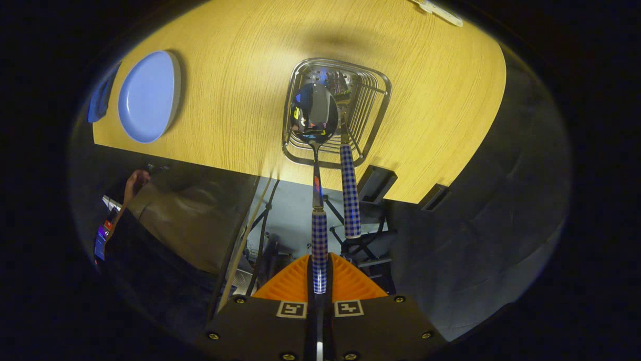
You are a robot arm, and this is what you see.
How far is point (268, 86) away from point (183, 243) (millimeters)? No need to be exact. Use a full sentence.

Point (183, 243) lies at a distance from point (268, 86) of about 327 mm.

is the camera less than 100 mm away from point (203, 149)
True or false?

False.

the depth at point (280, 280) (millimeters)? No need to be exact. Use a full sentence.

Seen from the camera, point (280, 280) lies at a depth of 93 mm.

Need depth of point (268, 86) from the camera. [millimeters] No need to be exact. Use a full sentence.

Seen from the camera, point (268, 86) lies at a depth of 183 mm.

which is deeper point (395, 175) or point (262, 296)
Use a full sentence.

Of point (395, 175) and point (262, 296), the one with the larger depth is point (395, 175).

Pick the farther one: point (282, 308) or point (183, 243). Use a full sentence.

For point (282, 308) versus point (183, 243), the deeper object is point (183, 243).

